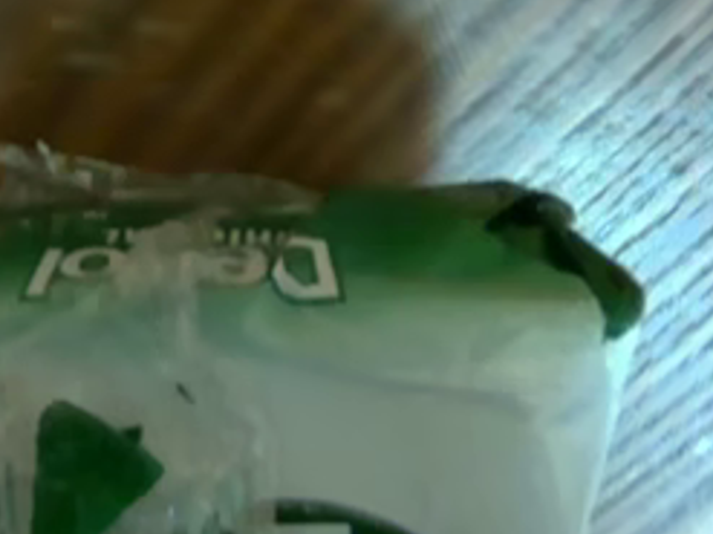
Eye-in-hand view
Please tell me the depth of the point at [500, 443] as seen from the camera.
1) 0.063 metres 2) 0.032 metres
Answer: 1) 0.063 metres
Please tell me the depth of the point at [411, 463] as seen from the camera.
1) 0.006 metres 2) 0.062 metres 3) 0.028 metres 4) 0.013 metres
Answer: 2) 0.062 metres
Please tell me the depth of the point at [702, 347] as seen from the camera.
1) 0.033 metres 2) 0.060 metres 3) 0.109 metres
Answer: 3) 0.109 metres
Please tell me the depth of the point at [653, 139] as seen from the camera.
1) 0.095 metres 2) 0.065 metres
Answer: 1) 0.095 metres
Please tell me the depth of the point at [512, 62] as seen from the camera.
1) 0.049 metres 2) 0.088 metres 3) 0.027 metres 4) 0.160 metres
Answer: 2) 0.088 metres
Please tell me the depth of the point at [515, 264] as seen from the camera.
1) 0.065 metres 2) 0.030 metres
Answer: 1) 0.065 metres
